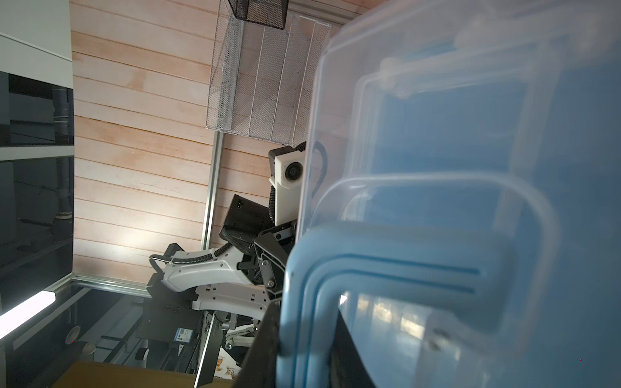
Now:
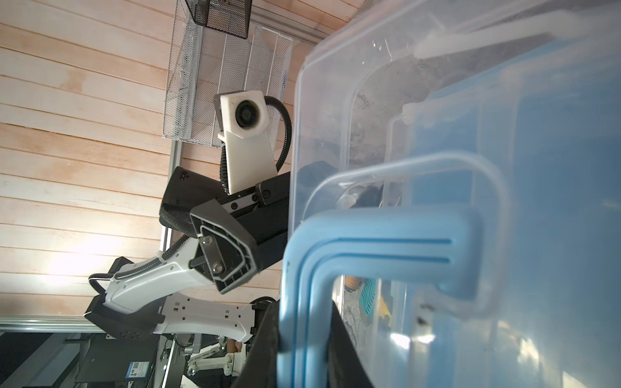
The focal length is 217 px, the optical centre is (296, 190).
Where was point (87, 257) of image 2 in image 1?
[145, 233]
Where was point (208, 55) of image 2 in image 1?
[248, 49]
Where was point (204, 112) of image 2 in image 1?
[243, 104]
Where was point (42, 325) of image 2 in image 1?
[115, 286]
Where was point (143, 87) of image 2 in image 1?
[192, 82]
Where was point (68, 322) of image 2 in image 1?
[132, 287]
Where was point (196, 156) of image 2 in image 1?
[236, 146]
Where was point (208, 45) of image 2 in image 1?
[248, 39]
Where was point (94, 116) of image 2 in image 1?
[153, 111]
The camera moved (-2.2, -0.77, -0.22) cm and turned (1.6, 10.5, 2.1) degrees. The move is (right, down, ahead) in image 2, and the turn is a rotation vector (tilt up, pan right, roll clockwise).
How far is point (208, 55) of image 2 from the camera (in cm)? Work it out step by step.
In image 1: (248, 49)
Lens distortion: small, but non-square pixels can throw off triangulation
Depth by eye ≈ 64.1 cm
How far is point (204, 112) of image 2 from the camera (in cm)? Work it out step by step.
In image 1: (243, 104)
Lens distortion: small
Corrected for the turn = (243, 104) rotated by (-1.6, -10.5, -2.1) degrees = (196, 108)
Parallax in x = 196 - 204 = -8 px, too small to triangulate
Depth by eye ≈ 66.7 cm
